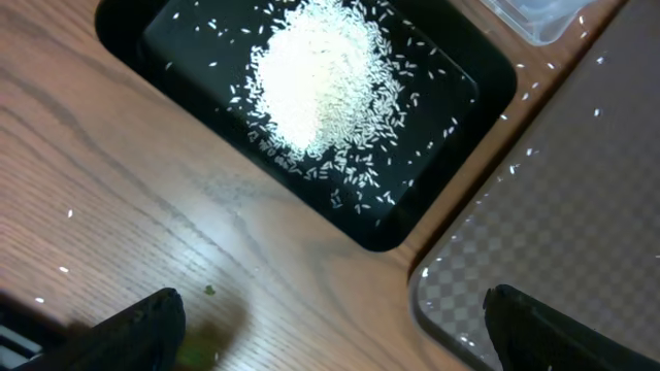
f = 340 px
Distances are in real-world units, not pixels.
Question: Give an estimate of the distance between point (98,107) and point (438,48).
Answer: Somewhere around 28.3 centimetres.

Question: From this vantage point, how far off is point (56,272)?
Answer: The depth is 26.5 centimetres.

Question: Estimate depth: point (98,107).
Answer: Point (98,107) sits about 26.1 centimetres away.

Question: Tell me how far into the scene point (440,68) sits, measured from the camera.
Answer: It's about 29.1 centimetres away.

